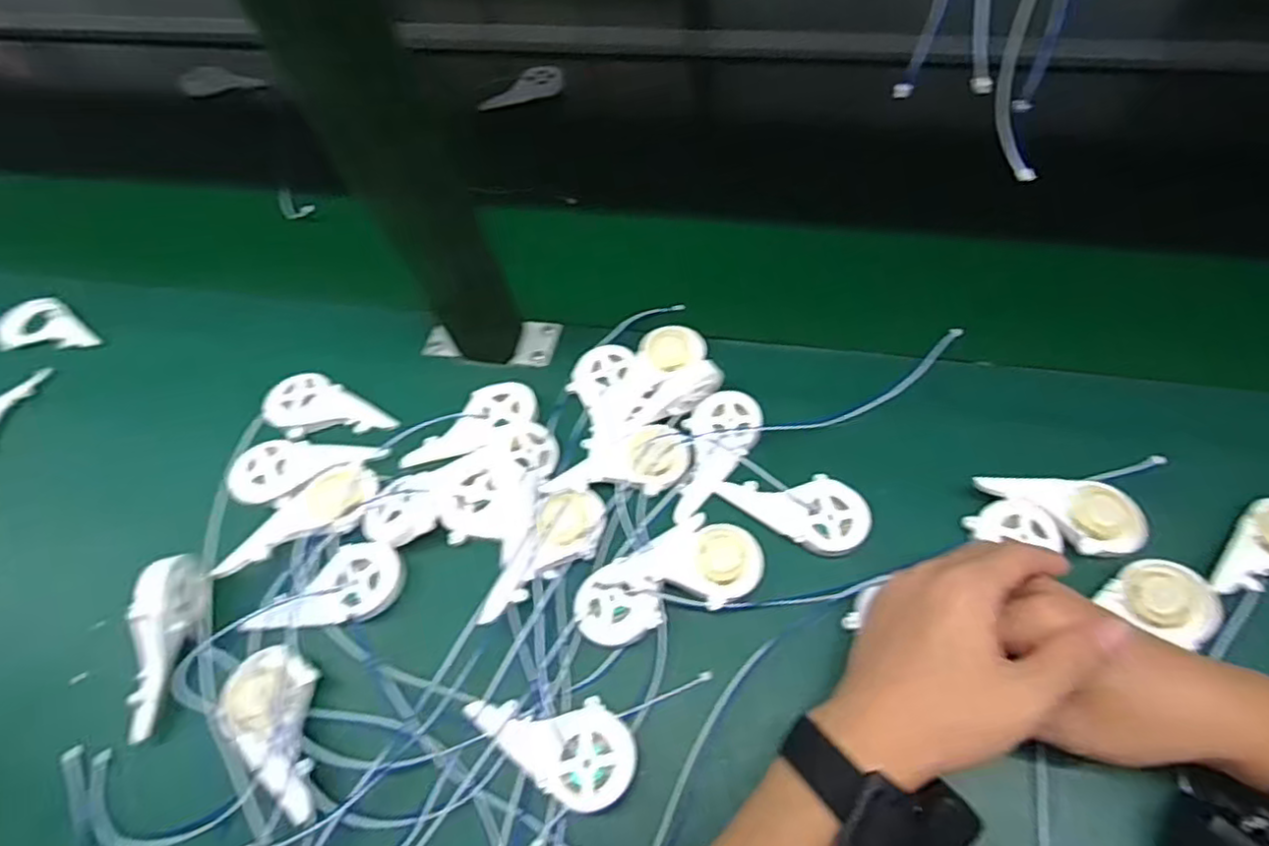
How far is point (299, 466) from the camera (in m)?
0.448
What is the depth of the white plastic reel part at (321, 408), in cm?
47.5
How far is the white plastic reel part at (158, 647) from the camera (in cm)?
37.5
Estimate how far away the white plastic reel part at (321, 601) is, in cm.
39.4
